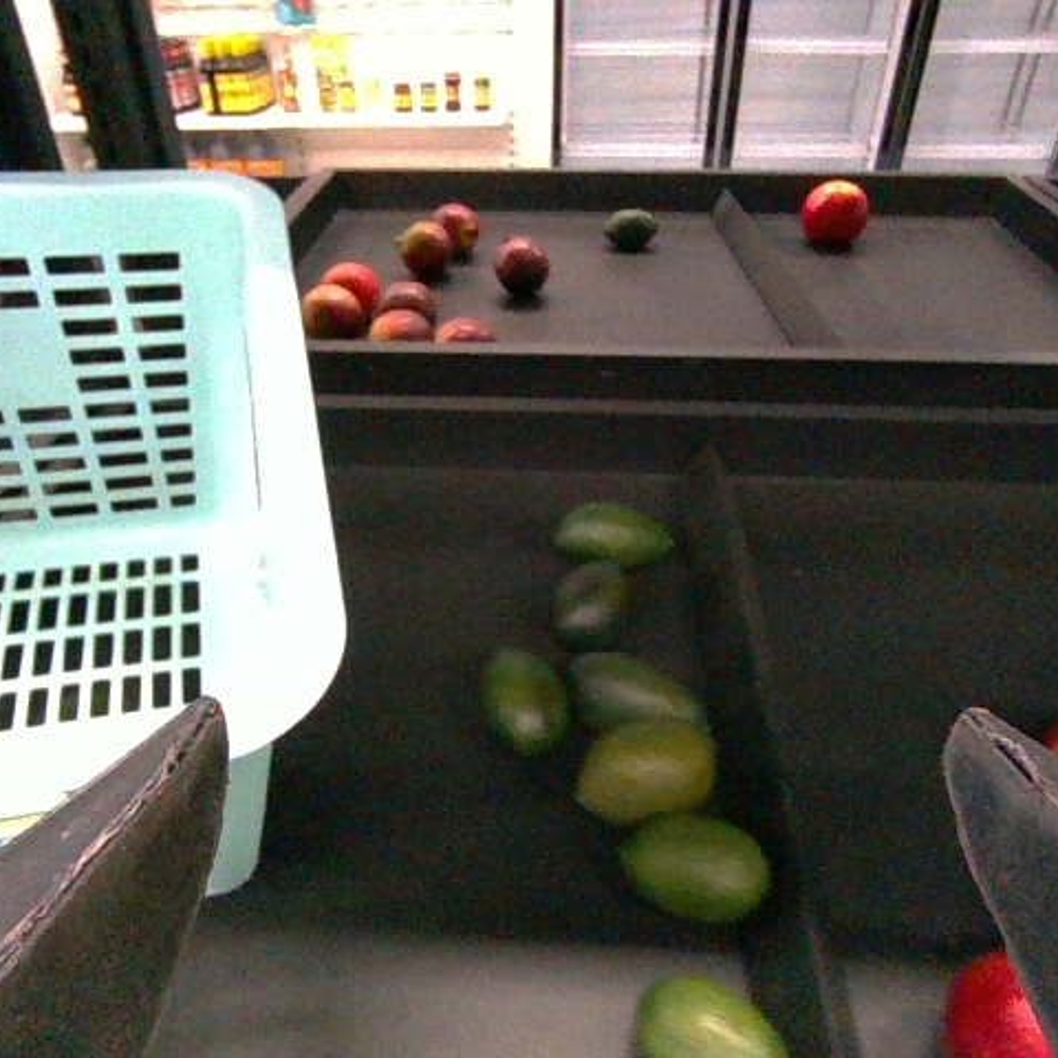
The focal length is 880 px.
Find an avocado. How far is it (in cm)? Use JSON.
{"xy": [695, 867], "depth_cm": 46.8}
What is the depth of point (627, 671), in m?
0.585
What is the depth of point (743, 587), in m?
0.607
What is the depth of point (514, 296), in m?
1.056
